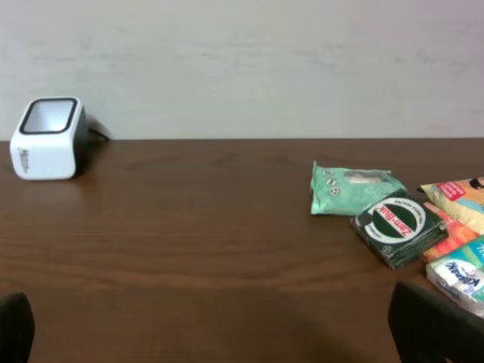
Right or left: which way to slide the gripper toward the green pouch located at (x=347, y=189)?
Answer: right
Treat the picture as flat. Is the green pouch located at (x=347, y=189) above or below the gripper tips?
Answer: above
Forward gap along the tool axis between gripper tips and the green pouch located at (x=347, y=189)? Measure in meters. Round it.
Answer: about 0.30 m
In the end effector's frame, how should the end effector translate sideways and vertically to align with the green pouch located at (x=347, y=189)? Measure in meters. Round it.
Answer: 0.17 m right, then 0.10 m down
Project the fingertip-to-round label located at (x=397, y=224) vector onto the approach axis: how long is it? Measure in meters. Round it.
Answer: about 0.23 m
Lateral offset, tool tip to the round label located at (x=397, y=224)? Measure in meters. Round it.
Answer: 0.19 m right
